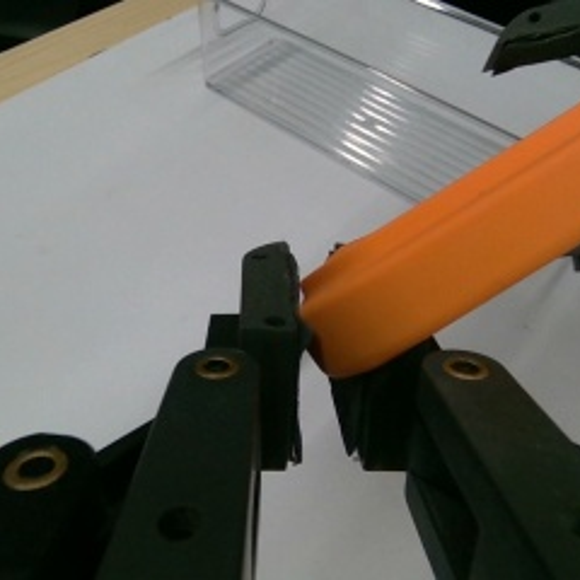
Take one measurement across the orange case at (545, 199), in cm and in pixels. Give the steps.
Actual span ~ 2.0 cm
Opposite edges: (512, 146), (573, 244)
Span in the image = sqrt((573 - 512)**2 + (244 - 146)**2) = 115 px
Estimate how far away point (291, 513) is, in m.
0.23
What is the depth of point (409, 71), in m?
0.43
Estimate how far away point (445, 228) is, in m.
0.09
